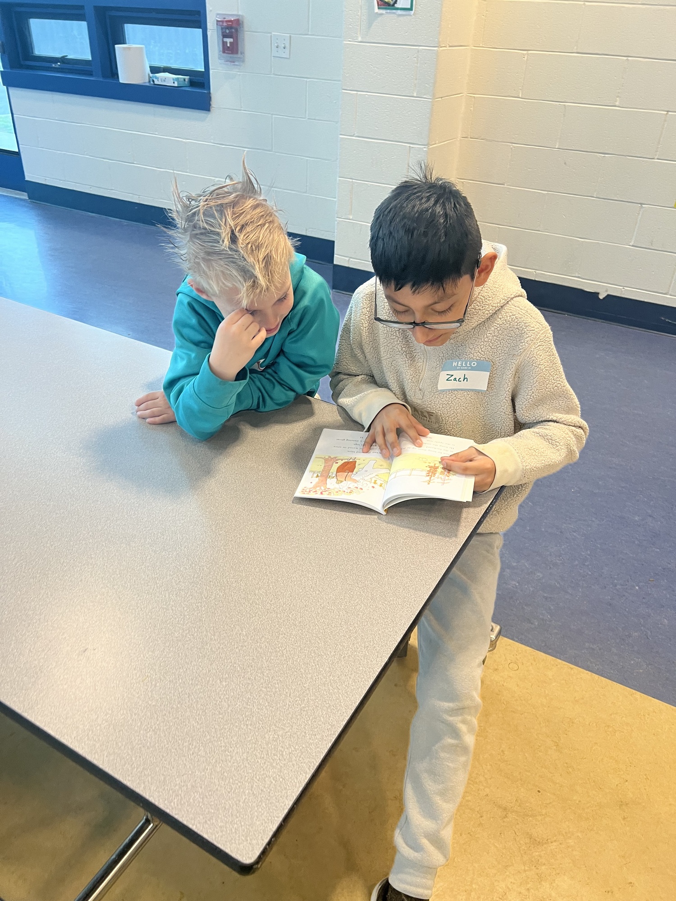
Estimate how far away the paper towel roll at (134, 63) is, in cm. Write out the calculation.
Edges: (132, 44), (132, 83)
Physical span ≈ 24.2 cm
Apparent span = 83 − 44 = 39 px
Focal length ≈ 640 px
Depth = focal length × physical span / apparent span = 640 × 24.2 / 39 = 397.1 cm
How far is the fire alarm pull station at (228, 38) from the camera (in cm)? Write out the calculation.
Edges: (229, 14), (231, 63)
Physical span ≈ 26.9 cm
Apparent span = √((231 − 229)² + (63 − 14)²) = 49 px
Depth = focal length × physical span / apparent span = 640 × 26.9 / 49 = 351.3 cm
